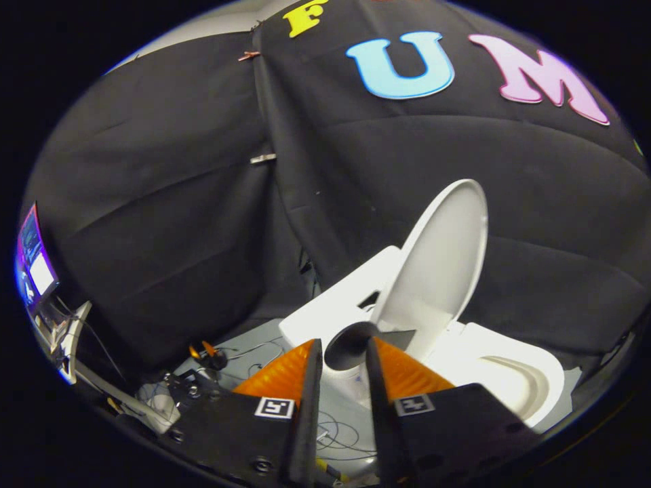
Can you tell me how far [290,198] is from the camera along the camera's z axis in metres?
1.00

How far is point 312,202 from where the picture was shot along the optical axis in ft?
3.37

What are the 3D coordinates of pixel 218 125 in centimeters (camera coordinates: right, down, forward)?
(-44.7, -55.5, 70.9)

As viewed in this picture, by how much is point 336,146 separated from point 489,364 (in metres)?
0.94

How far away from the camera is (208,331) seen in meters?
0.91

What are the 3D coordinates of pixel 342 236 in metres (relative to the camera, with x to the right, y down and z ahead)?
(0.082, -0.043, 1.058)

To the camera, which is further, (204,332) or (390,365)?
(204,332)

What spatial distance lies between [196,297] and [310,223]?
67.0cm

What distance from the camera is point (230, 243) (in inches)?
35.33

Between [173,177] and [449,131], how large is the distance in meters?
0.95

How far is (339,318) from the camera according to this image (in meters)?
0.40

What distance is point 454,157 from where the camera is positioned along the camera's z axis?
0.50 m

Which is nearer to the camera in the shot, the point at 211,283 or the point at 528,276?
the point at 528,276

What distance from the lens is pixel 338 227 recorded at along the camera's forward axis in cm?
104.5

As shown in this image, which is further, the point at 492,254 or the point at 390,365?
the point at 492,254

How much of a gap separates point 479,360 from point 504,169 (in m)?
0.55

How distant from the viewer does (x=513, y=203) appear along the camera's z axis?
0.43 m

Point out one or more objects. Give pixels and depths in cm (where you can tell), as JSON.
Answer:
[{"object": "white toilet", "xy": [518, 379]}, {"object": "lit screen", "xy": [36, 261]}, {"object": "white tank", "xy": [338, 305], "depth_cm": 42.3}]
